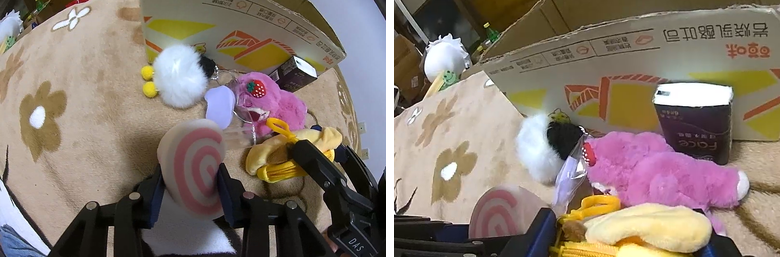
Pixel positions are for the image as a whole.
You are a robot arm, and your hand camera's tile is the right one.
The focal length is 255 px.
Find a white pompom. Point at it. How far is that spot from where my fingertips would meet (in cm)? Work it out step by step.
Where the fingertips would meet: at (624, 218), depth ≈ 12.9 cm
White pompom: at (536, 155), depth ≈ 20.9 cm
Forward = object depth − fingertip depth = 20.9 − 12.9 = 8.0 cm
Right of the fingertips ≈ -7.4 cm
Down from the fingertips ≈ -3.1 cm
Distance = √(forward² + right² + down²) = √(8.0² + (-7.4)² + (-3.1)²) = 11.3 cm
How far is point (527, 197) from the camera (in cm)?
17.5
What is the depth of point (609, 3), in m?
0.259
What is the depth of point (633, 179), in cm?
15.7
